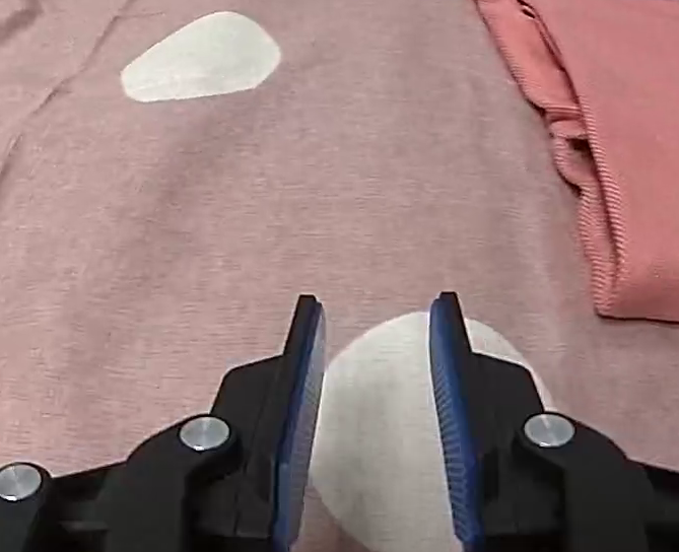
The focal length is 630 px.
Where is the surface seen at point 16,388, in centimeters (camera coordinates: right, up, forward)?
(-8.6, -3.3, 15.0)

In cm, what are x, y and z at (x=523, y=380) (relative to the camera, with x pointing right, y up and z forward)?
(2.9, -1.7, 9.6)

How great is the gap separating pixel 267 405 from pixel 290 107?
0.161 m

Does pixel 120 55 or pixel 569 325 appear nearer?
pixel 569 325

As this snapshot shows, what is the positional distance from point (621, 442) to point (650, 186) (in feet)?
0.342

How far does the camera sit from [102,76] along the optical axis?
0.788ft

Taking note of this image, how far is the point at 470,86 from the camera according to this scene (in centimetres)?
25.4

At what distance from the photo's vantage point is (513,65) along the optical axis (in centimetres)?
26.4

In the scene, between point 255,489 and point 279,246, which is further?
point 279,246

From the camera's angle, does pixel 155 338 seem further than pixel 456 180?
No

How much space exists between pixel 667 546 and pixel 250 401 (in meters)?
0.063

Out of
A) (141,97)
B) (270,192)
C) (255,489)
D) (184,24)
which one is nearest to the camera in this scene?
(255,489)

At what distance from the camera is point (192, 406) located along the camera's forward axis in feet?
0.504

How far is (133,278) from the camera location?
176 mm

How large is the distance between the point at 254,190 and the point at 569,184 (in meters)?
0.116

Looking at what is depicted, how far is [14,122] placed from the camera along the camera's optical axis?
0.710 ft

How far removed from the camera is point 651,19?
0.328 metres

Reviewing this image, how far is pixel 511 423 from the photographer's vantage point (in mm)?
86

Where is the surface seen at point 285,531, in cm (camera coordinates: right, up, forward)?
(-0.7, -3.4, 7.7)

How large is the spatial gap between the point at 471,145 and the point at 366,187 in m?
0.049

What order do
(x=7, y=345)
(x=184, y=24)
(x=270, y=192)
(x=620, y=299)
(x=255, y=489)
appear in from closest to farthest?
1. (x=255, y=489)
2. (x=7, y=345)
3. (x=620, y=299)
4. (x=270, y=192)
5. (x=184, y=24)

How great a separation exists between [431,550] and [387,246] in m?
0.094

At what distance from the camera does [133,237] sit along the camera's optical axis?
186 millimetres
